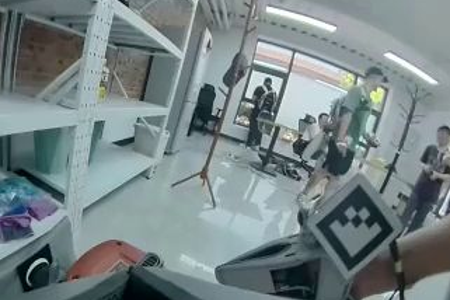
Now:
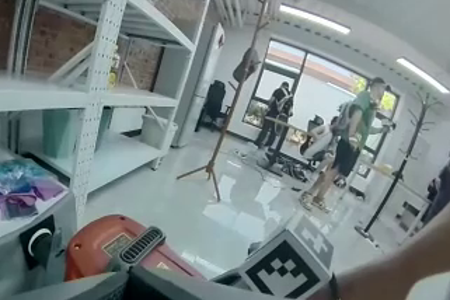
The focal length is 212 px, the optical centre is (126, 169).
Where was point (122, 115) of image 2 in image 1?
[114, 125]
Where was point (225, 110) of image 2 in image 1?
[215, 112]
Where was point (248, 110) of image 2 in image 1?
[239, 111]
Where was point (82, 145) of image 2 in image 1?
[74, 161]
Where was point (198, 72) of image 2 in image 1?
[188, 78]
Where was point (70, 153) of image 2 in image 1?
[63, 168]
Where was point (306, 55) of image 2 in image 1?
[293, 54]
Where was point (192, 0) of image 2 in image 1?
[179, 6]
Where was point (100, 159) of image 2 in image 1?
[93, 172]
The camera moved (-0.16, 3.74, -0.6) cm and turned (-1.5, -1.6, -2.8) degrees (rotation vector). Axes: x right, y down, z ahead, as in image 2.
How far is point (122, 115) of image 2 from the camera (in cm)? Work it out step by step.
Match in image 1: (114, 125)
Lens distortion: small
With the camera's turn undone = (114, 125) rotated by (1.5, 1.6, 2.8) degrees = (122, 119)
Disparity in y = 119 - 115 = 4 px, too small to triangulate
Depth ~ 215.6 cm
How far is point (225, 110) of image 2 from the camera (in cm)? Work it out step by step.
Match in image 1: (215, 112)
Lens distortion: too large to triangulate
Depth ~ 459.5 cm
